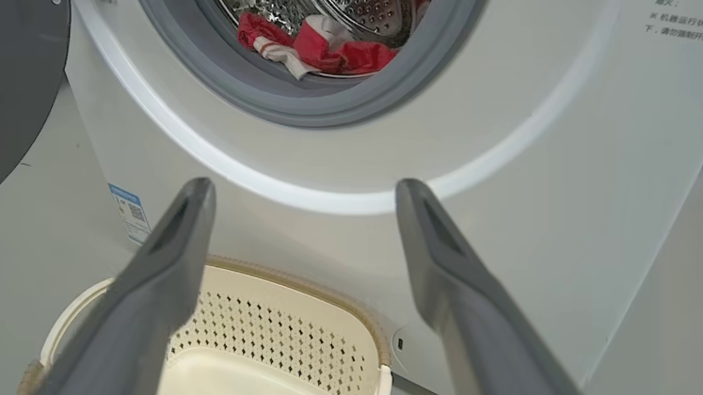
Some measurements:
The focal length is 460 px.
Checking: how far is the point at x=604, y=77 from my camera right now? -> 264 millimetres
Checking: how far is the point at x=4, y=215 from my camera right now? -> 724 millimetres
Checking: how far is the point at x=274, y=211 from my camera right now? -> 445 millimetres
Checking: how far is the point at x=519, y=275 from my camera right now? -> 365 millimetres
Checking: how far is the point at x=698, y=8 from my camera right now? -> 231 millimetres
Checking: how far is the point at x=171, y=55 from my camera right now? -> 416 millimetres
